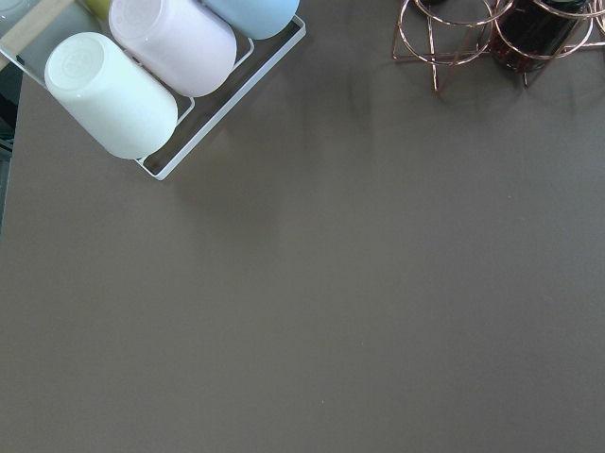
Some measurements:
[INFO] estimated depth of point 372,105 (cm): 45.7
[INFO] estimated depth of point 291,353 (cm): 42.2
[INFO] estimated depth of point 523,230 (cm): 42.4
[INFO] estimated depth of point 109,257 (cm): 45.1
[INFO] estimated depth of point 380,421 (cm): 40.6
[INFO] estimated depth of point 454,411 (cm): 40.2
